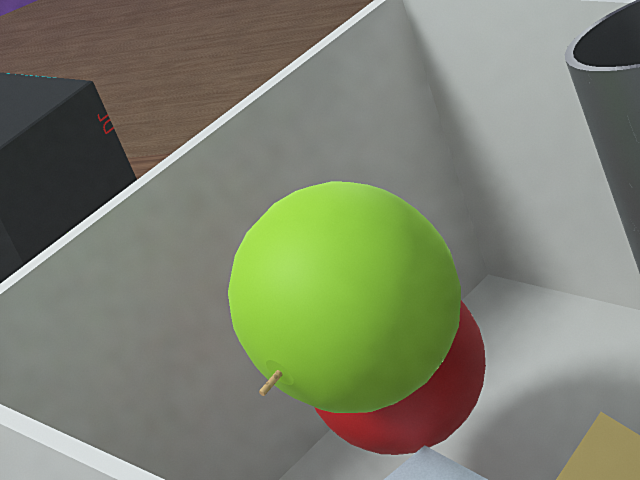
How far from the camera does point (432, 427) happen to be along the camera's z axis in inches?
21.64

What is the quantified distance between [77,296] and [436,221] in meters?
0.215

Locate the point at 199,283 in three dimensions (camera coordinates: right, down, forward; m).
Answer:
(-0.052, 0.019, 0.606)

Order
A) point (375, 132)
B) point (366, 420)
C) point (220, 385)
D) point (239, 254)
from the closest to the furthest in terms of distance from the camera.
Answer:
point (239, 254)
point (366, 420)
point (220, 385)
point (375, 132)

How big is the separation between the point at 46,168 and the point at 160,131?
7.907ft

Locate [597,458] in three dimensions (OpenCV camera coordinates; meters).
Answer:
(0.080, 0.063, 0.406)

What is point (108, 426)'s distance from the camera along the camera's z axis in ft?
1.919

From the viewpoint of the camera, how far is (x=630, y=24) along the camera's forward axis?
1.713 feet

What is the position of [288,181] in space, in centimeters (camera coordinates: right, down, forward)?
(-1.4, -2.6, 63.3)

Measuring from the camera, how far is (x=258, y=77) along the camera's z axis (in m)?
3.068

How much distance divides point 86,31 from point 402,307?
330.0 centimetres

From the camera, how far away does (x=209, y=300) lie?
24.10 inches

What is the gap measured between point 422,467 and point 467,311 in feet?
0.213

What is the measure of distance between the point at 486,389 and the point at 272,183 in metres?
0.144

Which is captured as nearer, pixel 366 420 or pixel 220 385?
pixel 366 420

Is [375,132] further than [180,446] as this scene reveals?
Yes

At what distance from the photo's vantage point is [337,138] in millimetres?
650

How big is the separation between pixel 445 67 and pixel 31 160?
0.202 meters

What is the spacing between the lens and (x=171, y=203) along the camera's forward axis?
588mm

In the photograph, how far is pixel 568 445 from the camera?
61.8 cm

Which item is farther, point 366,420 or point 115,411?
point 115,411

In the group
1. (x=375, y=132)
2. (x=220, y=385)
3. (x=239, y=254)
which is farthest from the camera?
(x=375, y=132)

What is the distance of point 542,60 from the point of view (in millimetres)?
626
